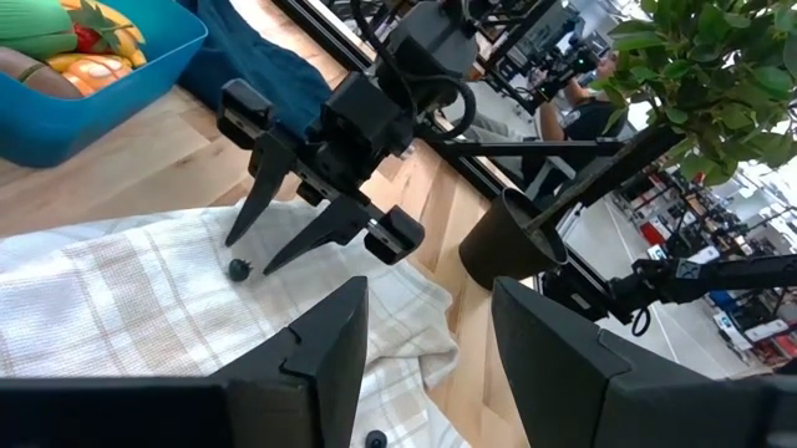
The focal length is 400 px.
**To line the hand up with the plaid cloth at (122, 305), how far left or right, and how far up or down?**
left: 15.9 cm, then down: 5.7 cm

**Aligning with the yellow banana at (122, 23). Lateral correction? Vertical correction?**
left: 24.6 cm, then up: 10.3 cm

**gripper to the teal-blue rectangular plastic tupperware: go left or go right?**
left

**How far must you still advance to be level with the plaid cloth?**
8.9 cm

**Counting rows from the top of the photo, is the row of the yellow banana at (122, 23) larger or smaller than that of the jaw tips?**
smaller

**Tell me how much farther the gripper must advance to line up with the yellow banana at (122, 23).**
27.9 cm

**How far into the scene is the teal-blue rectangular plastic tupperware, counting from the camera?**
22.6 cm

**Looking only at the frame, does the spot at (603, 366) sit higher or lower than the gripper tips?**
lower

